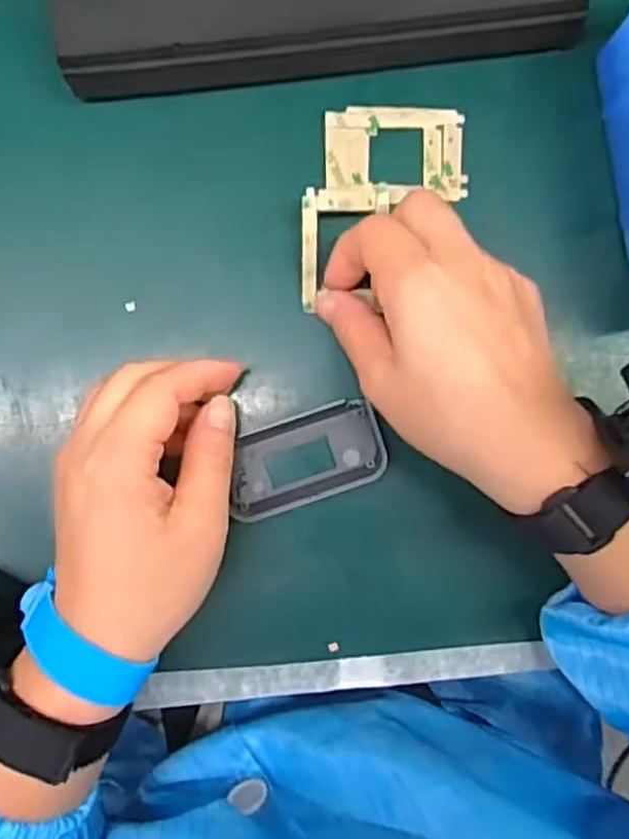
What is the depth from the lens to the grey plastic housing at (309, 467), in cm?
33.4
